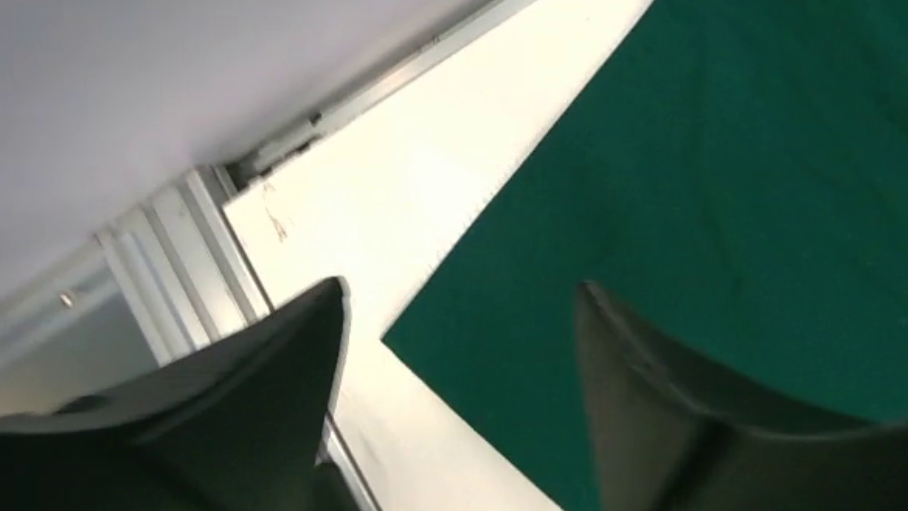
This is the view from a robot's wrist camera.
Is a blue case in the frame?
No
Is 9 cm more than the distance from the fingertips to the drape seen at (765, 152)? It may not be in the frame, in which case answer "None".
No
